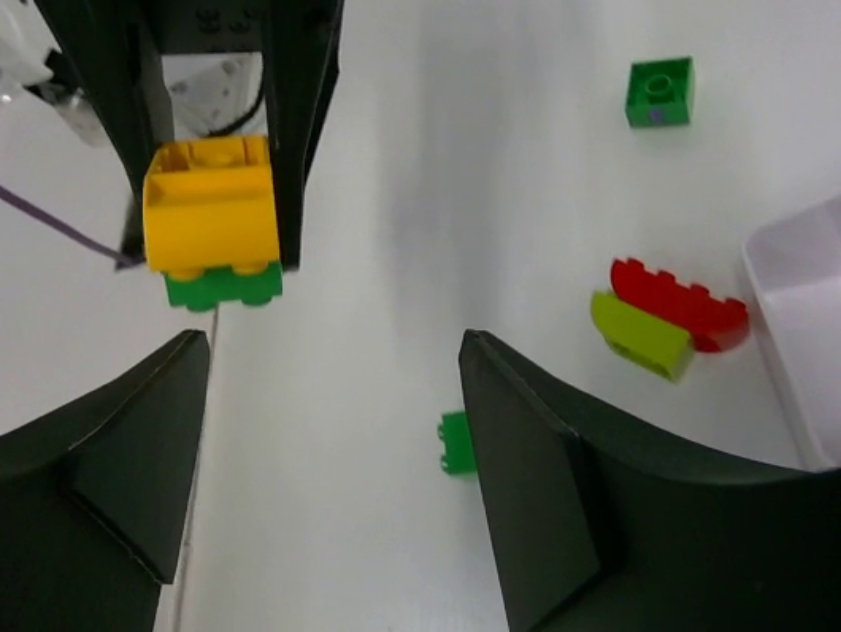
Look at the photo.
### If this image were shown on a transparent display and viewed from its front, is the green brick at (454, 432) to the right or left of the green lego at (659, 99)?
Left

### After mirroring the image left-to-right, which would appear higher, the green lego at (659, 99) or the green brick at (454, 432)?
The green lego

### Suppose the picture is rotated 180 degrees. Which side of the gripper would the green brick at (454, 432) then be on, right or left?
Left

